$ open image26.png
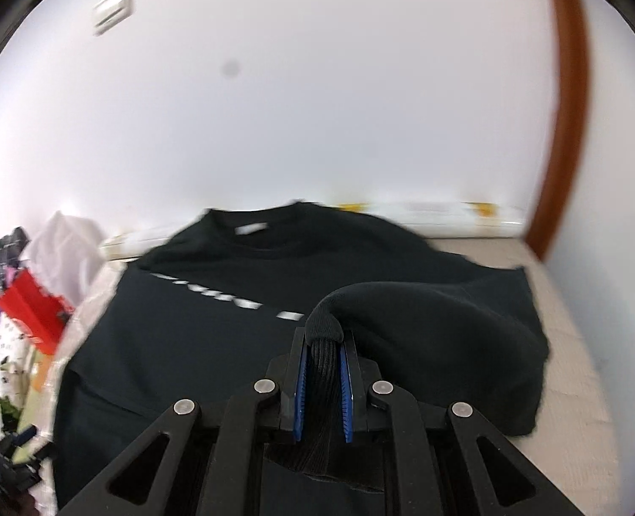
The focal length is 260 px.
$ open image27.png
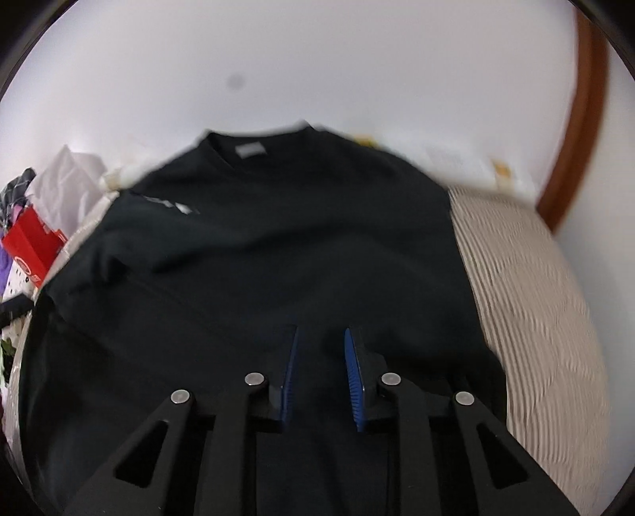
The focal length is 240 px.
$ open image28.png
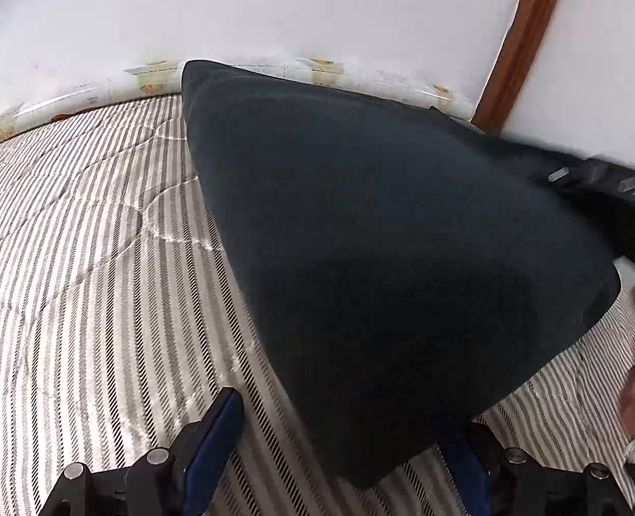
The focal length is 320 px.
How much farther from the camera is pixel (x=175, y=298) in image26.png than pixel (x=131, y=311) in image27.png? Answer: 16.4 centimetres.
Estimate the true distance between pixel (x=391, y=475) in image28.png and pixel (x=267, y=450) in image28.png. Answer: Roughly 5.0 centimetres.
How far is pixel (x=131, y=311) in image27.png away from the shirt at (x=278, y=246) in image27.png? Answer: Roughly 16.2 centimetres.
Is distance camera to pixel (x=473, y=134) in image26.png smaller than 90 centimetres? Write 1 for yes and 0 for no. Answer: 1
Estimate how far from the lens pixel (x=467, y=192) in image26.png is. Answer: Roughly 45.4 centimetres.
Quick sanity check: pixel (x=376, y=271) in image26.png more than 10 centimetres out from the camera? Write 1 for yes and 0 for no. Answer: 1
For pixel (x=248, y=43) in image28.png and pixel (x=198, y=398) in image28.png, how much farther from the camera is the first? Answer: Roughly 28.7 centimetres.
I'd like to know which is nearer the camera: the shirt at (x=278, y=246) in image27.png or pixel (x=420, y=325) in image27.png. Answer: Pixel (x=420, y=325) in image27.png.
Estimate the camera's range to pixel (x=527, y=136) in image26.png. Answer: Roughly 36.6 centimetres.
